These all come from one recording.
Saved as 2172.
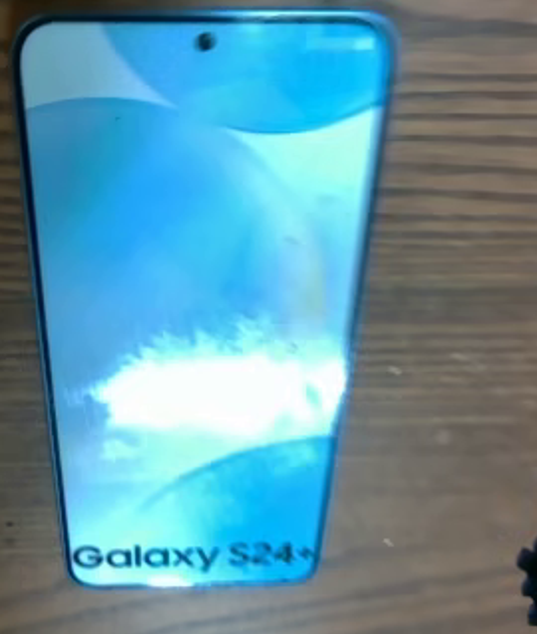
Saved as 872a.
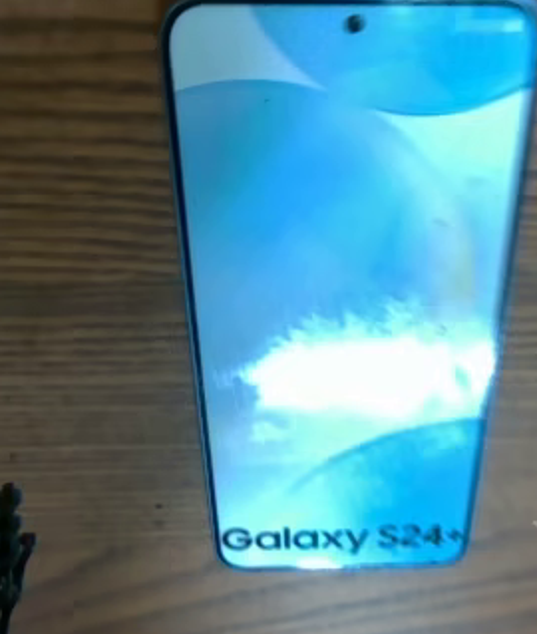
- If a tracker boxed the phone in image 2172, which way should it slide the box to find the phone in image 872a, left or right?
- right
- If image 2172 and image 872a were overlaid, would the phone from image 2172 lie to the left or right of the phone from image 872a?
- left
